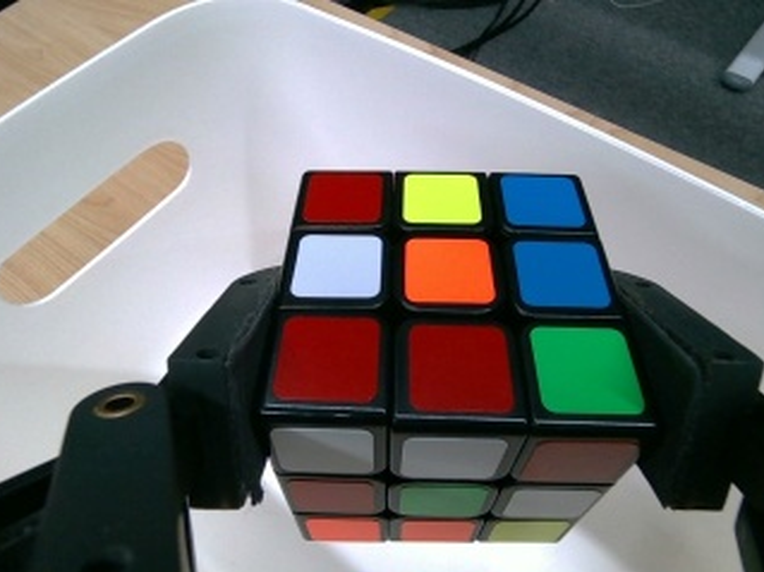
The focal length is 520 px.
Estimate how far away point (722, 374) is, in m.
0.07
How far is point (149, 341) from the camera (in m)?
0.24
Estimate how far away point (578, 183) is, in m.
0.10
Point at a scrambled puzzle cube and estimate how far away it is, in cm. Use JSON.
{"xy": [453, 348], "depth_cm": 8.1}
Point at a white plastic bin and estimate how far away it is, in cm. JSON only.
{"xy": [46, 396], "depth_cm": 20.6}
